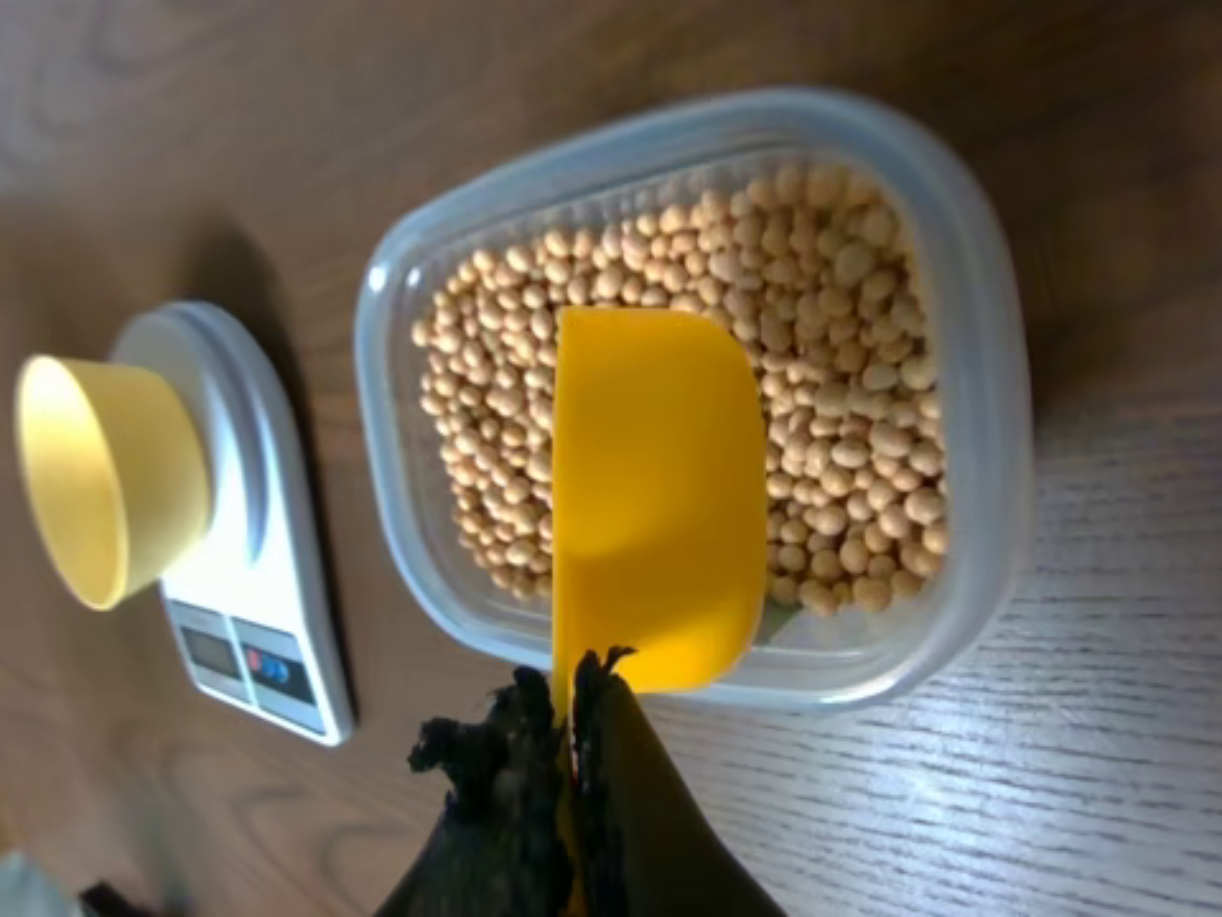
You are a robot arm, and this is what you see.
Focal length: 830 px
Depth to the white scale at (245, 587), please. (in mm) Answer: About 408 mm
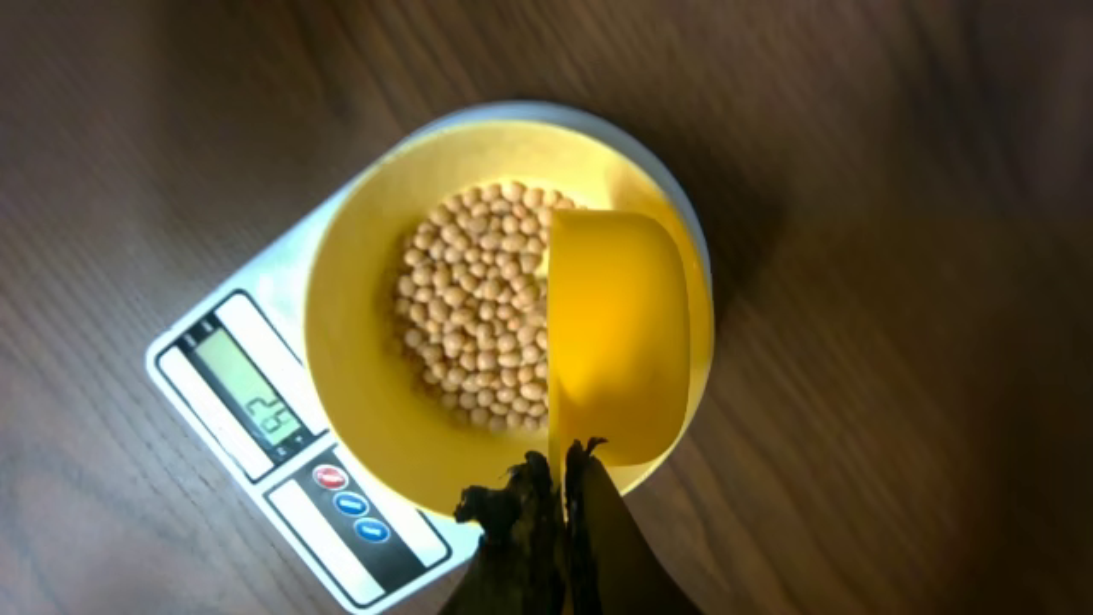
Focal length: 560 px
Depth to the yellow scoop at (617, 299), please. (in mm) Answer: About 111 mm
